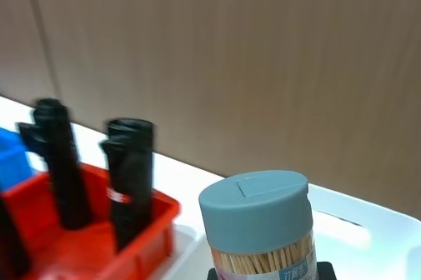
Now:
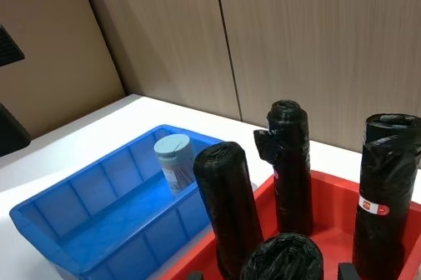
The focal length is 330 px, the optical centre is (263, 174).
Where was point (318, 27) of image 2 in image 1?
[124, 41]
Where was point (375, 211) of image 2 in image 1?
[117, 199]
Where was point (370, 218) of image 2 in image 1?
[115, 206]
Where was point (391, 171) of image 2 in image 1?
[123, 165]
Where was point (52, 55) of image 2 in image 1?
out of view
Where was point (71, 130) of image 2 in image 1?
out of view
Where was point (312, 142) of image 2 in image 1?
hidden
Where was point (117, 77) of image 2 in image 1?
out of view
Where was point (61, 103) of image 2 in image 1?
out of view
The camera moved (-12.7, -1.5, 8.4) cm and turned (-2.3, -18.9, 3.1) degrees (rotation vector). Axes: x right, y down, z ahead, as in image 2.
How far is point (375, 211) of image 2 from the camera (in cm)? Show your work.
Match in image 1: (117, 199)
Lens distortion: small
Without the rotation = (117, 199) rotated by (2.3, 18.9, -3.1) degrees = (236, 188)
Parallax in x = 236 - 375 = -139 px
Pixels from centre = 236 - 263 = -27 px
Depth = (focal length · move right - pixels from centre · move ahead) / parallax = (330 · (-12.7) - (-27) · 8.4) / (-139) = (-4191 - (-226.8)) / (-139) = -3964.2 / (-139) = 28.5 cm
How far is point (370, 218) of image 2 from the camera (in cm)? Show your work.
Match in image 1: (115, 206)
Lens distortion: small
Without the rotation = (115, 206) rotated by (2.3, 18.9, -3.1) degrees = (234, 195)
Parallax in x = 234 - 370 = -136 px
Pixels from centre = 234 - 263 = -29 px
Depth = (focal length · move right - pixels from centre · move ahead) / parallax = (330 · (-12.7) - (-29) · 8.4) / (-136) = (-4191 - (-243.6)) / (-136) = -3947.4 / (-136) = 29.0 cm
